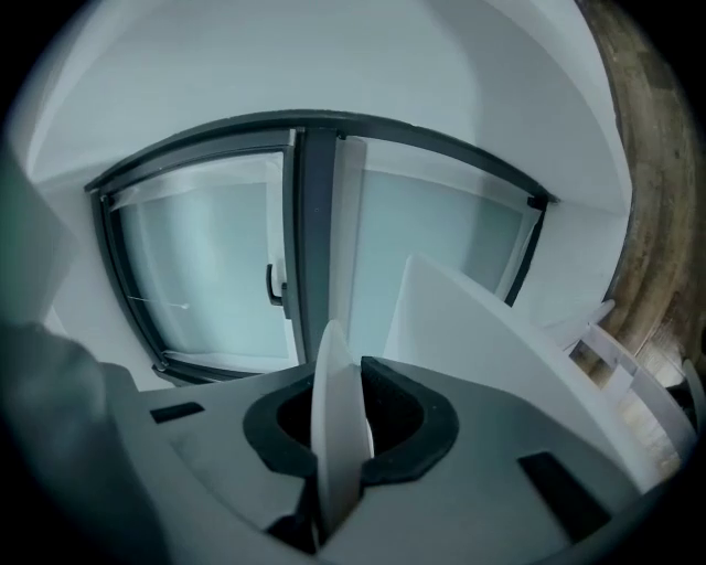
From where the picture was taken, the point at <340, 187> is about 33.8 centimetres away.
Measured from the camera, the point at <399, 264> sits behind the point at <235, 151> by 21.0 centimetres.
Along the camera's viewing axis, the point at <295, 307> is 40.0 centimetres out.
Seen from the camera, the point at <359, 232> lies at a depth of 40.2 centimetres.
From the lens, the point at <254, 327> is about 49.1 centimetres away.
